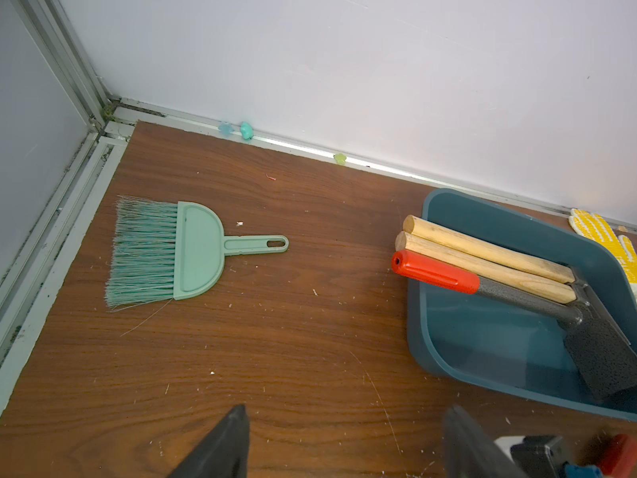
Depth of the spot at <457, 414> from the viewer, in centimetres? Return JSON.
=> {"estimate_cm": 7.8}
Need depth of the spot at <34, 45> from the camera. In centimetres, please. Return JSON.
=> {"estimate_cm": 33.6}
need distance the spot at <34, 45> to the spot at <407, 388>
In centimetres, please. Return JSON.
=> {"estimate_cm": 54.7}
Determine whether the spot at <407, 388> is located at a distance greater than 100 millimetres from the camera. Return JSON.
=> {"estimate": true}
